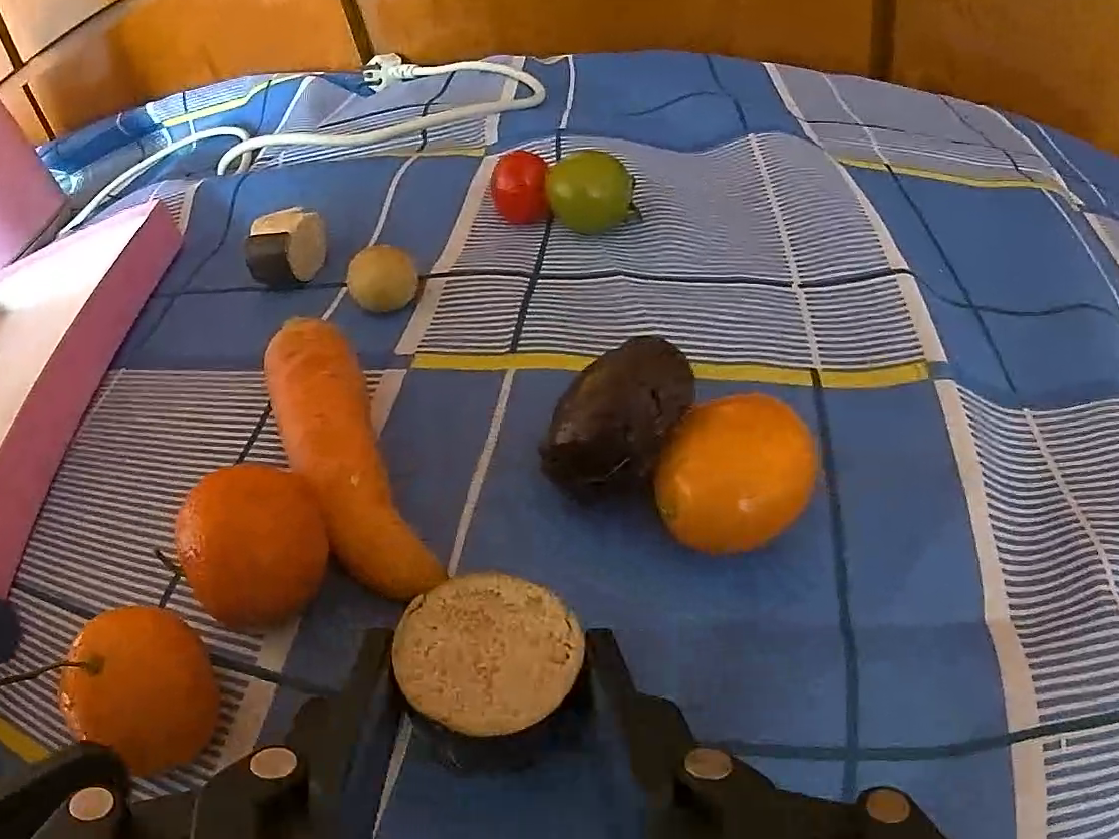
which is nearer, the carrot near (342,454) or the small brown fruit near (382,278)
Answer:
carrot
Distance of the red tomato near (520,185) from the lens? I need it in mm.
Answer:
222
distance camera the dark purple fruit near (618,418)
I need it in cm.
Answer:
13.0
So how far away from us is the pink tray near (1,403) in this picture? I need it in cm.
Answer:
24.2
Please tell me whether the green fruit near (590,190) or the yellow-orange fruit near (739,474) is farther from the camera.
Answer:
green fruit
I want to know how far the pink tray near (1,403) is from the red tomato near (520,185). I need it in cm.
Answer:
27.3
